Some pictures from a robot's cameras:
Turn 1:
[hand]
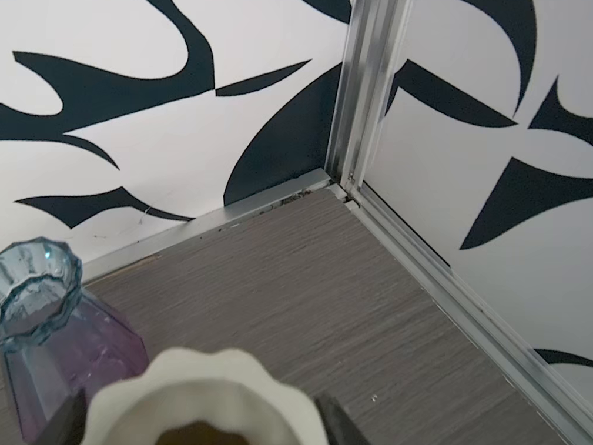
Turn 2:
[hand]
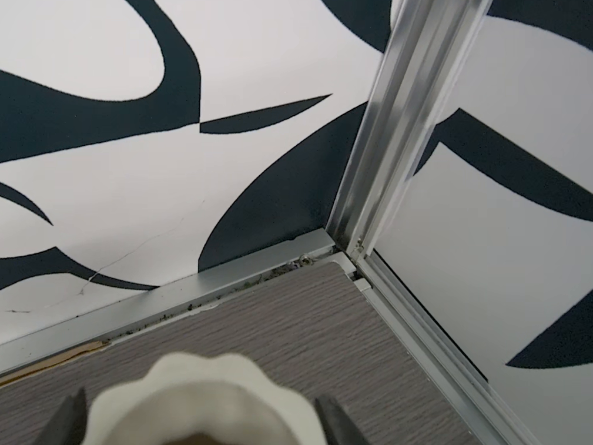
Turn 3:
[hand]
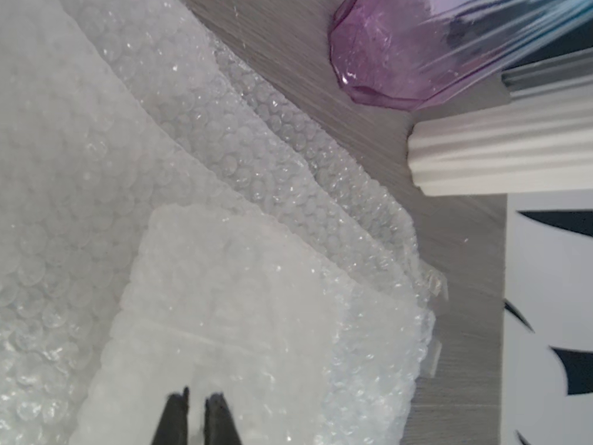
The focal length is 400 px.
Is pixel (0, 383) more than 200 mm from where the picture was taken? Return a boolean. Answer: false
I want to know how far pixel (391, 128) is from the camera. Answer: 325 mm
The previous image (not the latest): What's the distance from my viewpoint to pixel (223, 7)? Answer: 206 mm
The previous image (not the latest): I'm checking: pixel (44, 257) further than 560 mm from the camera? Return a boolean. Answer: false
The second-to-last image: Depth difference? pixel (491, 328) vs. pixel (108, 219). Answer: 102 mm
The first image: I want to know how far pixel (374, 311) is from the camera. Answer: 367 mm
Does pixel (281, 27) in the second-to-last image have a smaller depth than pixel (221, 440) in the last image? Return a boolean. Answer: false
